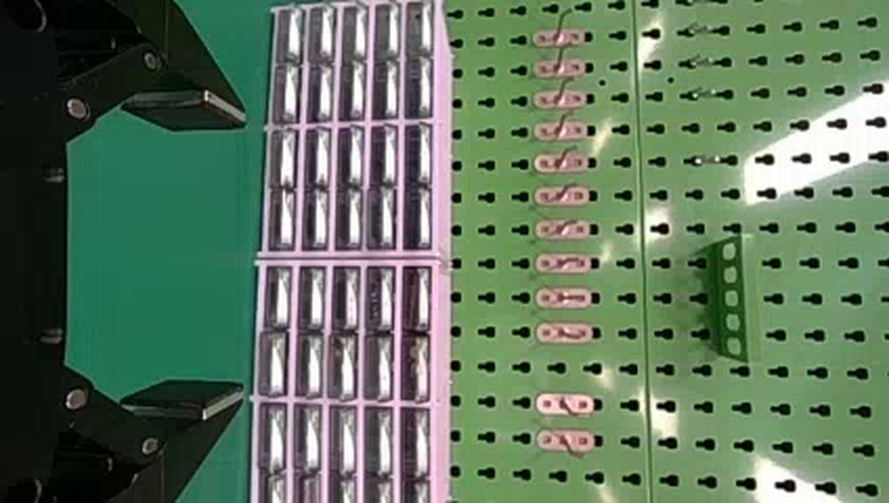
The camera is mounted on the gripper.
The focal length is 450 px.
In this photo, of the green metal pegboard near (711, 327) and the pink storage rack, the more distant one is the green metal pegboard.
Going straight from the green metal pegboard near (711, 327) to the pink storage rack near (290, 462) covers 575 millimeters.
